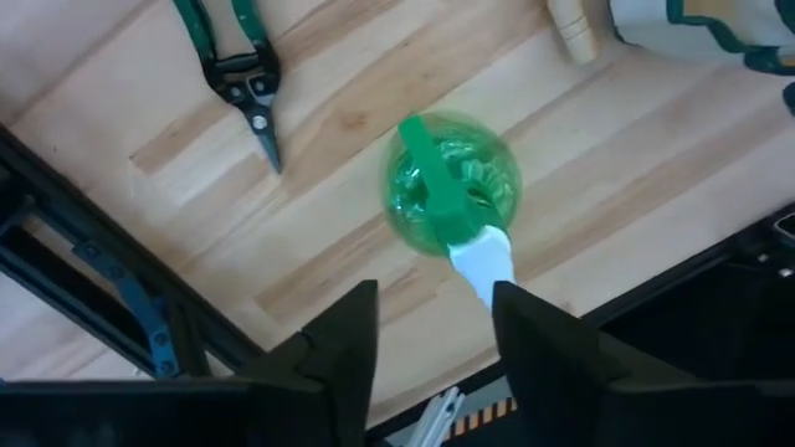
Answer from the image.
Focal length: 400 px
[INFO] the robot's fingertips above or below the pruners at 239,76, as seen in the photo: below
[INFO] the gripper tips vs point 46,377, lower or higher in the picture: higher
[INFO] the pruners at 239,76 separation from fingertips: 201 mm
